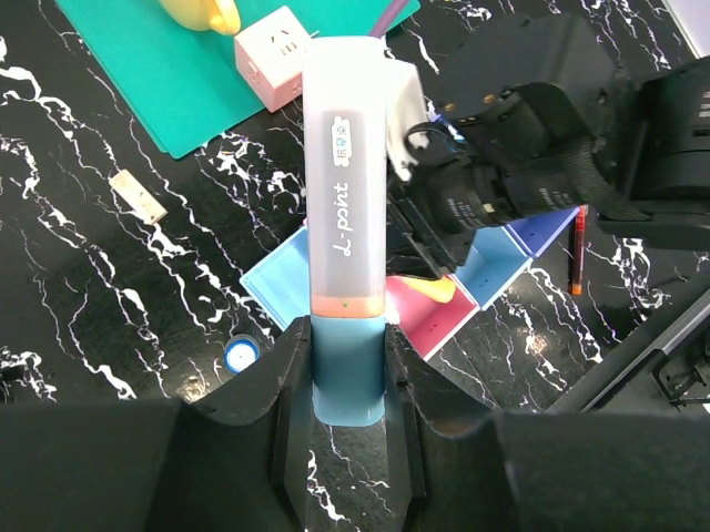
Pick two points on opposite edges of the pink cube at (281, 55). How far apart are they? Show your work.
Actual size: about 7.6 cm
Edge pixels: (247, 81), (308, 35)
Apparent size = sqrt((308 - 247)^2 + (81 - 35)^2) = 76 px
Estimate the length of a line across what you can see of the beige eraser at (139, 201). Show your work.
Actual size: about 5.8 cm
Edge pixels: (114, 175), (158, 221)
Apparent size = sqrt((158 - 114)^2 + (221 - 175)^2) = 64 px
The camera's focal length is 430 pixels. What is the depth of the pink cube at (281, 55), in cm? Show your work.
Distance from the camera = focal length * actual size / apparent size = 430 * 7.6 / 76 = 43.0 cm
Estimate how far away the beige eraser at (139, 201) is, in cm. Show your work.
Distance from the camera = focal length * actual size / apparent size = 430 * 5.8 / 64 = 39.0 cm
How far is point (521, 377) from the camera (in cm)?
49.4
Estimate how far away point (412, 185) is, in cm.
29.3
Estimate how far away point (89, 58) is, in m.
0.414
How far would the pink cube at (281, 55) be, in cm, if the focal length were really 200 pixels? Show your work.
Distance from the camera = focal length * actual size / apparent size = 200 * 7.6 / 76 = 20.0 cm
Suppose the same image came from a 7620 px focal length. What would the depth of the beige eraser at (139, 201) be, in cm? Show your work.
Distance from the camera = focal length * actual size / apparent size = 7620 * 5.8 / 64 = 690.6 cm
